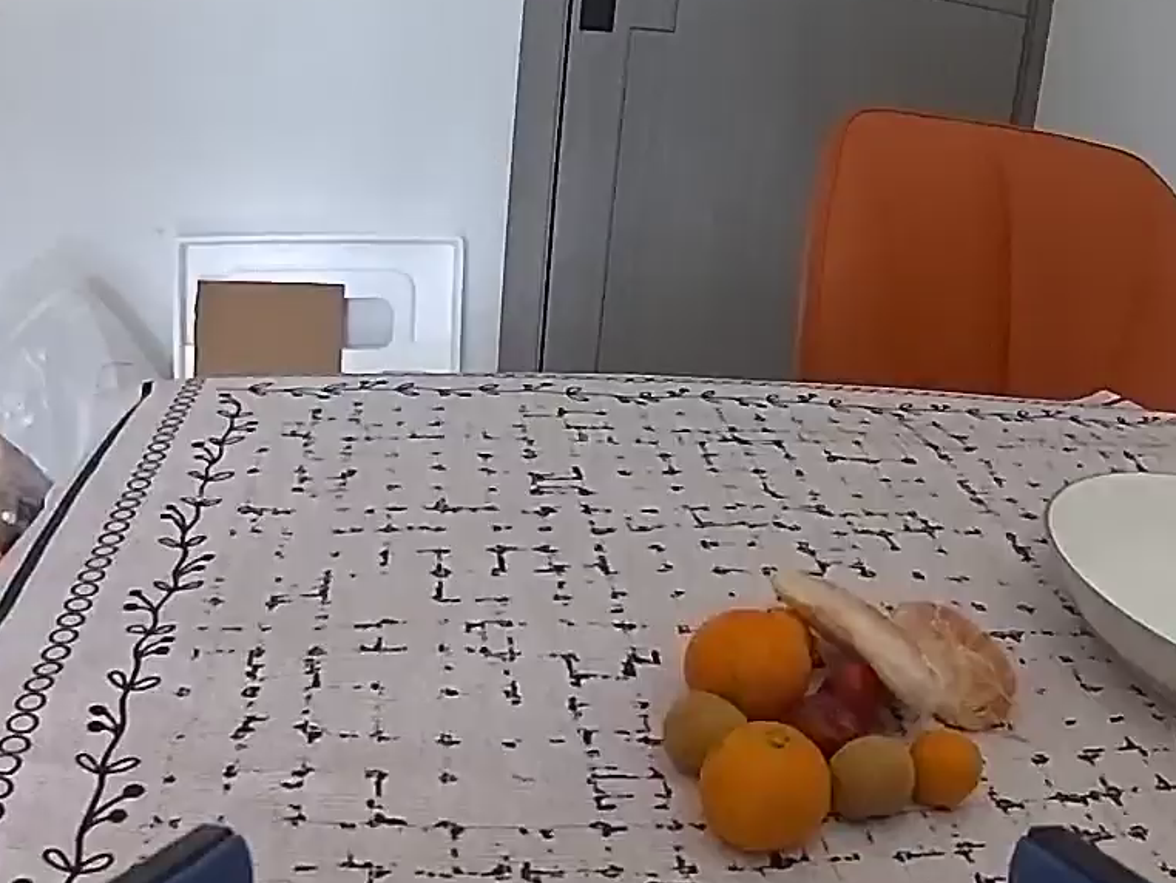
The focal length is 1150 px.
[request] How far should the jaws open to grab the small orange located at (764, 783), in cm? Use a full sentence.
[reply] In reality, the small orange located at (764, 783) is 3.7 centimetres wide.
